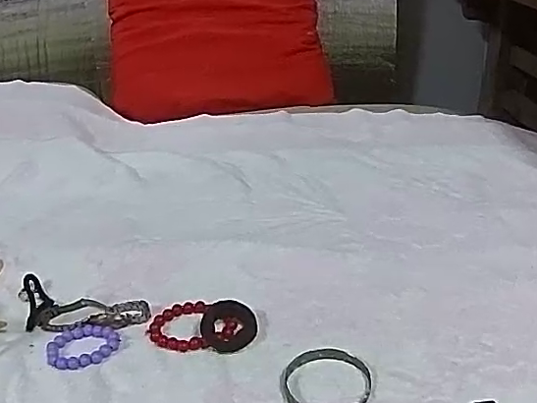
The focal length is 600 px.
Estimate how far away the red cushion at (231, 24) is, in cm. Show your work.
Physical size ≈ 38.7 cm
Endpoints: (111, 37), (316, 16)
Size in the image = √((316 − 111)² + (37 − 16)²) = 206 px
Depth = focal length × physical size ÷ size in the image = 600 × 38.7 ÷ 206 = 112.7 cm
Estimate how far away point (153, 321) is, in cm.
47.5
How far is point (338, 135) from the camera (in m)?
0.82
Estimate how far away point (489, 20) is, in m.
1.17
